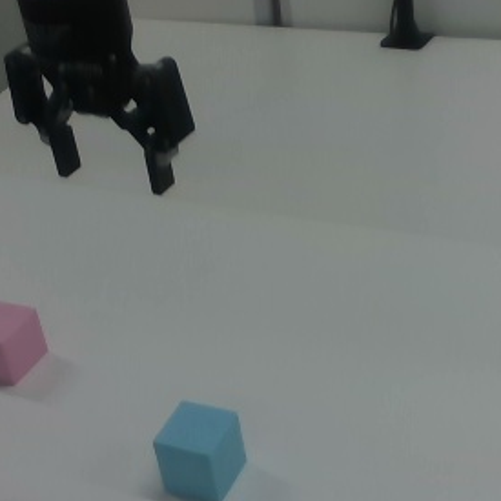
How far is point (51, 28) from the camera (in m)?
0.754
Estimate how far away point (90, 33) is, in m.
0.757
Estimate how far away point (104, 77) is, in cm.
78.9
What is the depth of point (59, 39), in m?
0.757
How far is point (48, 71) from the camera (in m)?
0.816
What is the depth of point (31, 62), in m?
0.829
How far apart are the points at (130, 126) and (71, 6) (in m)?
0.097
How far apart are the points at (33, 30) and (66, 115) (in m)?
0.106
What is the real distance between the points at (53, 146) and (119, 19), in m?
0.135
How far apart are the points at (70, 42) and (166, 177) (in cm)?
12.4
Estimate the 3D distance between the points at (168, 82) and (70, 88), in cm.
7.9
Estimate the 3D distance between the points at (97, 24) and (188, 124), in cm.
9.7
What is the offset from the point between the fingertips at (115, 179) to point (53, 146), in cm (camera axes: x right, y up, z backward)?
-4.8, 2.5, 0.1
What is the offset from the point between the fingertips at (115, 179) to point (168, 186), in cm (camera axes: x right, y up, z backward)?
4.3, -0.8, 3.4
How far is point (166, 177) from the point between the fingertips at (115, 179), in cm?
5.8
